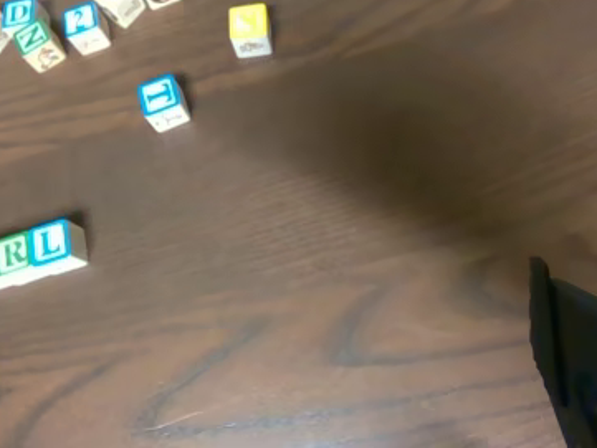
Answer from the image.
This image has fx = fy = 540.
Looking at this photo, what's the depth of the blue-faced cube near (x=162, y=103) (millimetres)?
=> 416 mm.
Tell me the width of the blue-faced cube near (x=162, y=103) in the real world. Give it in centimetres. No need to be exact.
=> 3 cm.
